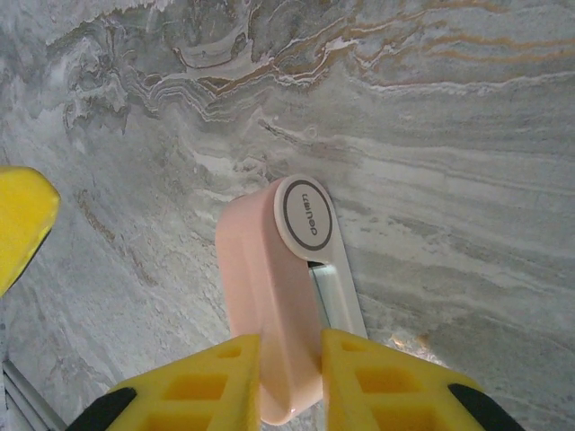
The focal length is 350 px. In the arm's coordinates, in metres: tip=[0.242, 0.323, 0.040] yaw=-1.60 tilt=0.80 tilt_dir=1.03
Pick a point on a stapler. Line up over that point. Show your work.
Stapler: pixel (274, 296)
Going straight down, the gripper lands at: (292, 348)
Error right in the picture ≈ -0.001 m
Error up in the picture ≈ 0.015 m
Picture right, in the arm's axes = (cos(yaw), sin(yaw)) = (cos(-1.60), sin(-1.60)) = (-0.029, -1.000)
Picture up, in the arm's axes = (-sin(yaw), cos(yaw)) = (1.000, -0.029)
Move = error right × picture right + error up × picture up = -0.001 × (-0.029, -1.000) + 0.015 × (1.000, -0.029) = (0.015, 0.001) m
Goal = tip + move = (0.242, 0.323) + (0.015, 0.001) = (0.257, 0.324) m
Length of the move = √(0.015² + 0.001²) = 0.015 m
Lined up already (within 0.02 m)? 0.015 < 0.02, so yes
